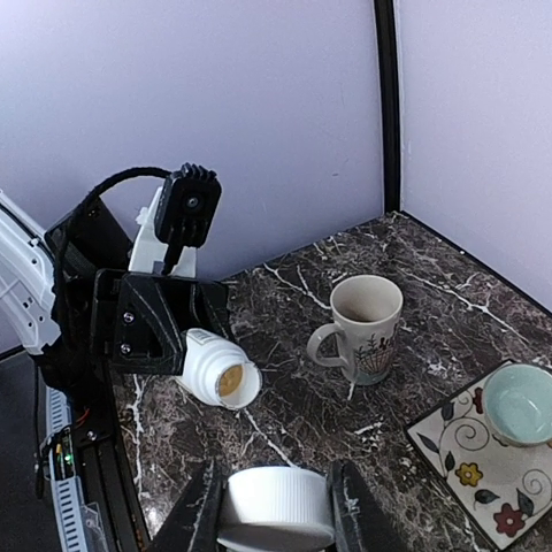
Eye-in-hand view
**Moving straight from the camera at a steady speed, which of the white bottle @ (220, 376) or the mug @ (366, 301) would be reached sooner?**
the white bottle

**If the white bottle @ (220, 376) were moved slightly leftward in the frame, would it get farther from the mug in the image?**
yes

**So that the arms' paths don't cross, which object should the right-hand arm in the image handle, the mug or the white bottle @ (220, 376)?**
the mug

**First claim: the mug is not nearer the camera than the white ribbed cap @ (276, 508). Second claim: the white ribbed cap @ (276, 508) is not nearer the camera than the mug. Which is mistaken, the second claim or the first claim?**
the second claim

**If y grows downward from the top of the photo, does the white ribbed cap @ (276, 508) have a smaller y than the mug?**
no

